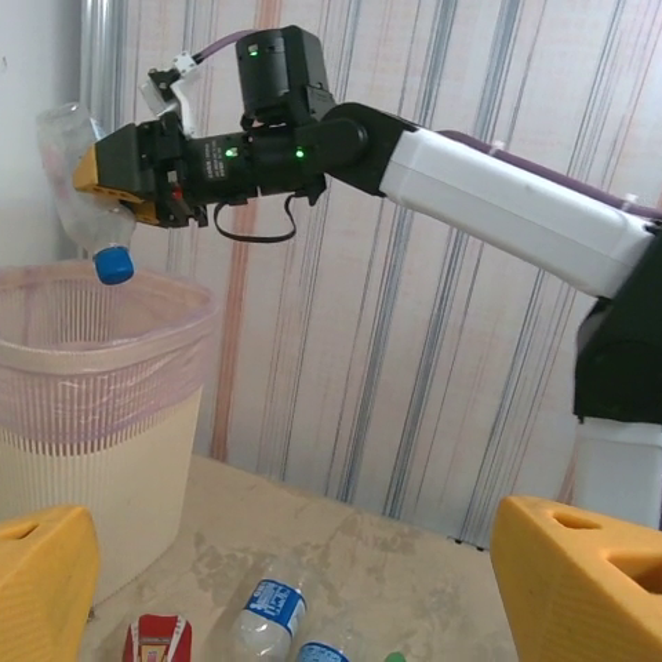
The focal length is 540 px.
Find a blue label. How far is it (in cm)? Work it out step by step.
Position in the image: (273, 600)
Edges: (255, 590), (300, 617)
Size in the image = sqrt((300 - 255)^2 + (617 - 590)^2) = 52 px
True size ≈ 5.1 cm
Depth = focal length * true size / size in the image = 540 * 5.1 / 52 = 53.0 cm
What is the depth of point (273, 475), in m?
0.886
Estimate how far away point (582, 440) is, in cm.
38.2
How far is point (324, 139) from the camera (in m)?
0.402
